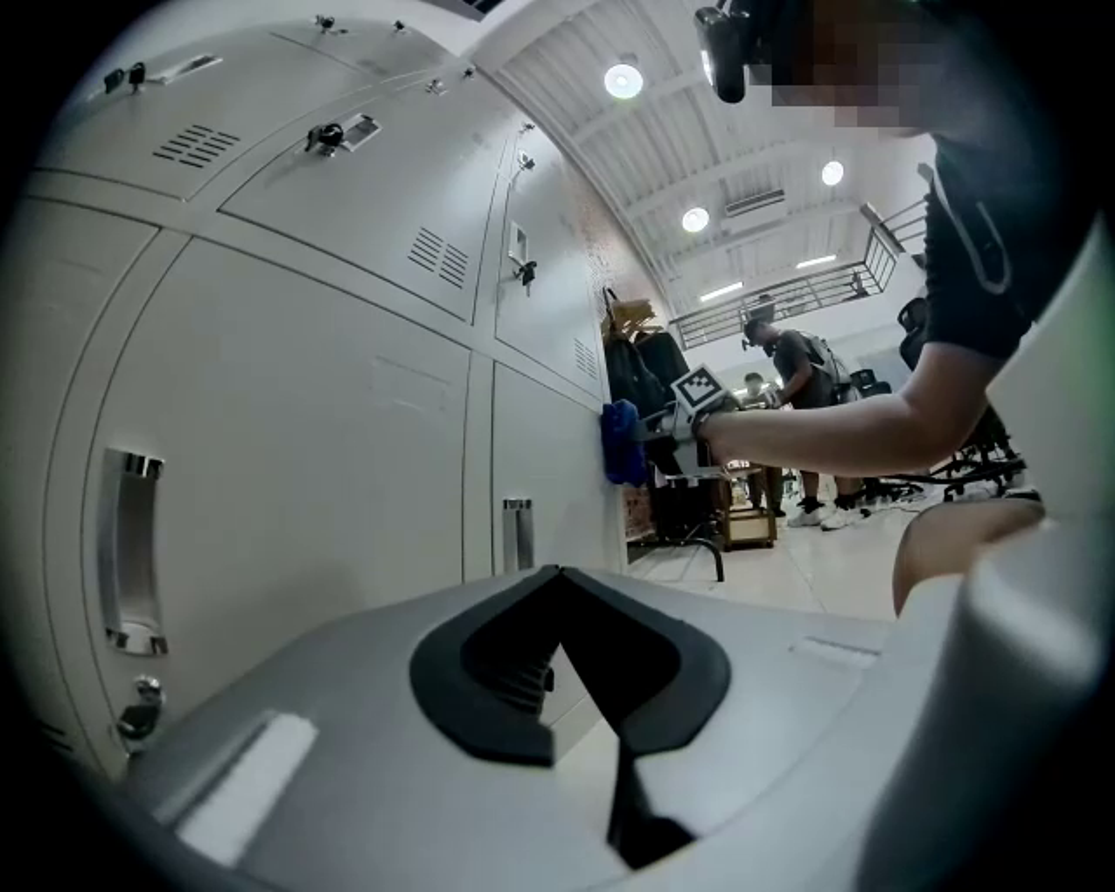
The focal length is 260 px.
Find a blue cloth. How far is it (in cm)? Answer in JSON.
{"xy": [624, 443], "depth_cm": 44.4}
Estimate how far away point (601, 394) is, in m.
0.485
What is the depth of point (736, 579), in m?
0.833
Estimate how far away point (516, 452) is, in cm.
27.5
